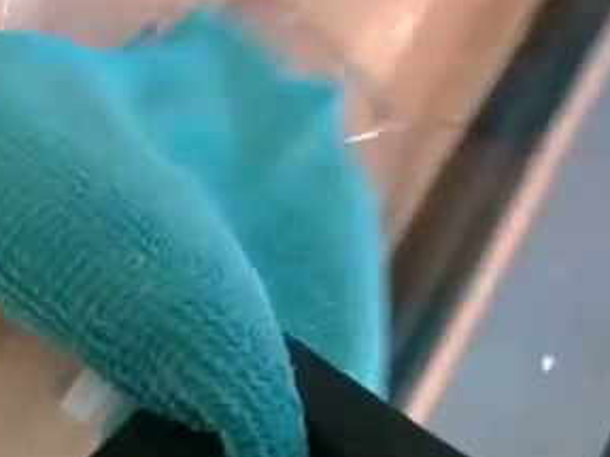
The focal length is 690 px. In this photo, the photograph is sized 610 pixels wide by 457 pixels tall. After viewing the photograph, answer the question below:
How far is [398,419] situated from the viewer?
77 millimetres

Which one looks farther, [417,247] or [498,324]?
[498,324]

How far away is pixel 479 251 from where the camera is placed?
25.3 cm

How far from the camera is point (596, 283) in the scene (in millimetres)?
305

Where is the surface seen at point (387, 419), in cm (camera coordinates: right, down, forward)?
(0.9, 2.1, 7.7)

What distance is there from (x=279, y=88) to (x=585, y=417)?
19.7 cm

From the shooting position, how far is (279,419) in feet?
0.254

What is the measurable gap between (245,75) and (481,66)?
11.7cm

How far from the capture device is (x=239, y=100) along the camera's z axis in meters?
0.181

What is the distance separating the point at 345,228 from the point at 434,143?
10.1 cm

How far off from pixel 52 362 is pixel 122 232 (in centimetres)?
11.1

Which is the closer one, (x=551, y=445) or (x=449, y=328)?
(x=449, y=328)

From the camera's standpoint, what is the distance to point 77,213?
0.279 feet

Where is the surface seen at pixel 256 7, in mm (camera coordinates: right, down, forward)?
(-16, -69, 219)

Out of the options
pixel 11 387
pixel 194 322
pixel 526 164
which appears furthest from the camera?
pixel 526 164

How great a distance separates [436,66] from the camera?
0.260 metres

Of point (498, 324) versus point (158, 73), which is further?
point (498, 324)

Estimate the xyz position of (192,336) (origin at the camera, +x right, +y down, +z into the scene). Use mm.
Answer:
(-13, 13, 79)

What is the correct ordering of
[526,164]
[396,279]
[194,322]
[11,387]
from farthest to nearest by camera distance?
[526,164]
[396,279]
[11,387]
[194,322]

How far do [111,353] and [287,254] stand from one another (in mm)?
82

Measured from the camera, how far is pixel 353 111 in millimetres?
239

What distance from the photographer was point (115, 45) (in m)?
0.191

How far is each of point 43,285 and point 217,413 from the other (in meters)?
0.028
